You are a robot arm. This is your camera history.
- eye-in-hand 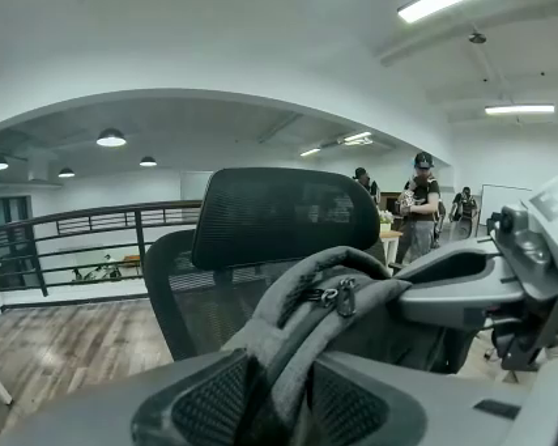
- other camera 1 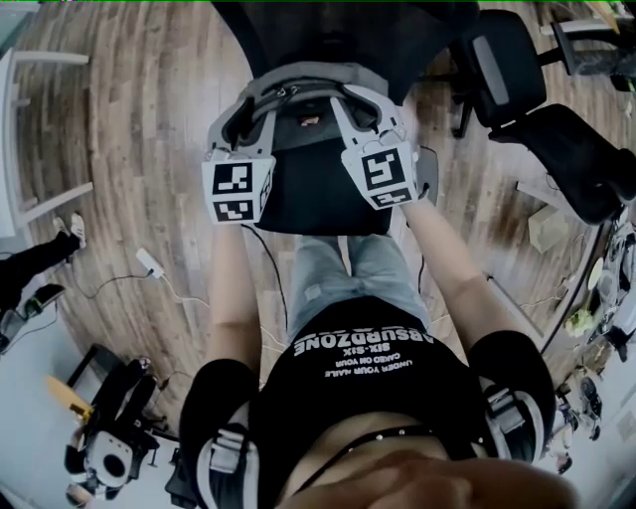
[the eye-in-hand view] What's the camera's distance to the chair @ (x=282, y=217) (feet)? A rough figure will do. 1
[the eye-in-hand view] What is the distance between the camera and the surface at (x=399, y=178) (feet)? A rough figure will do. 17
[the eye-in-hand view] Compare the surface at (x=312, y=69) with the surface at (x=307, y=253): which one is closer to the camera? surface at (x=307, y=253)
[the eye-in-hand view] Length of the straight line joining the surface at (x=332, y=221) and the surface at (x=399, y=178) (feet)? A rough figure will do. 19
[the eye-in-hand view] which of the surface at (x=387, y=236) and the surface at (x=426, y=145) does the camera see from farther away surface at (x=426, y=145)
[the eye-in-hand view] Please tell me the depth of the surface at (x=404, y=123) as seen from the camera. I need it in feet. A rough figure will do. 10
